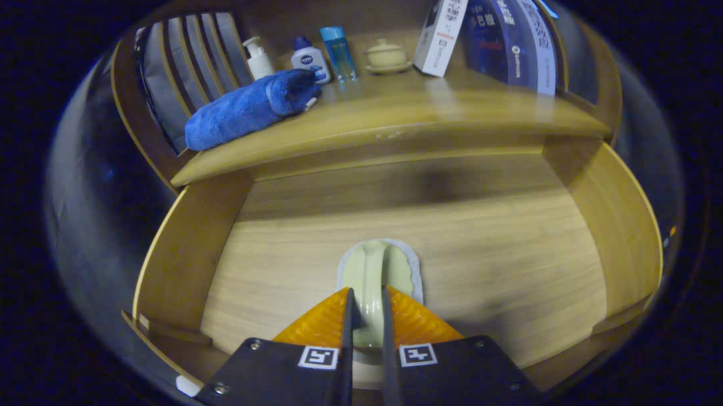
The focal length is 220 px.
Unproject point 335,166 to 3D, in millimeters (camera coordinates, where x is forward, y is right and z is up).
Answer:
(331, -40, 65)

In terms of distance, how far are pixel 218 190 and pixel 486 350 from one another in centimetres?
34.6

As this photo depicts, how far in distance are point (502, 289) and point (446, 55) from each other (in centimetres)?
34.3

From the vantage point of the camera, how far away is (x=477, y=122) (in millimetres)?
137

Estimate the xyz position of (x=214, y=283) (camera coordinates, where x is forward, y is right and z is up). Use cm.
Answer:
(22.6, -20.2, -12.4)

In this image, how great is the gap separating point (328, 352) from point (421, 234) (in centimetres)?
18.1

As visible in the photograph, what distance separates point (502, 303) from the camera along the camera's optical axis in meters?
0.146

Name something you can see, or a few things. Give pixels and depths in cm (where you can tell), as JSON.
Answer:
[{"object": "clear blue bottle", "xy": [338, 53]}, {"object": "saucer", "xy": [389, 70], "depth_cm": 29.9}, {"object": "white pump bottle", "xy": [259, 60], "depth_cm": 28.9}, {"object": "rolled blue towel", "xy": [248, 108], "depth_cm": 18.6}, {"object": "slatted wooden panel", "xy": [191, 67]}, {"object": "tilted white carton", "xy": [443, 28]}]

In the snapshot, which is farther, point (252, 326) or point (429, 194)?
point (429, 194)

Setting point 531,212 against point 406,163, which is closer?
point 531,212

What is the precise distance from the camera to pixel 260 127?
211 millimetres

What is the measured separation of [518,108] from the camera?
148 millimetres

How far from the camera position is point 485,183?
0.251 m

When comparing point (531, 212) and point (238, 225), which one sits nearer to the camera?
point (531, 212)

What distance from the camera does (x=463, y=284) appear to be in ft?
0.564

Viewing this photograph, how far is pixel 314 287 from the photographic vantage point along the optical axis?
0.204 m

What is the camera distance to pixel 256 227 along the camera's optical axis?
28.3 centimetres

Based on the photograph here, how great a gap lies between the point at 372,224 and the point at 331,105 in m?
0.165
